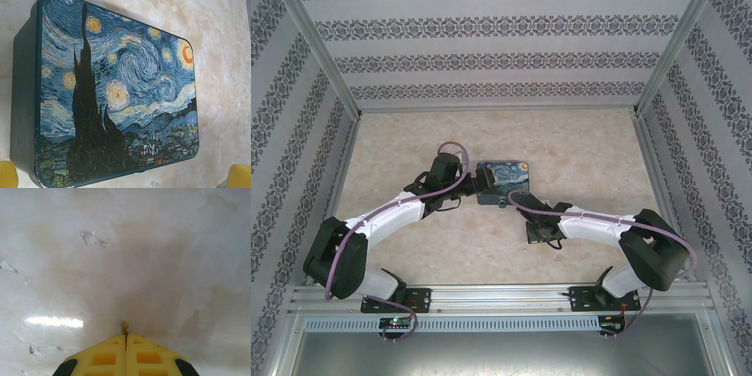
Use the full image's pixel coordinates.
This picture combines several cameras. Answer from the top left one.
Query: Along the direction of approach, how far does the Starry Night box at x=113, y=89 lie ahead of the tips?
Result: 0.077 metres.
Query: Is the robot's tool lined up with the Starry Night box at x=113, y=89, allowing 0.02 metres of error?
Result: Yes.
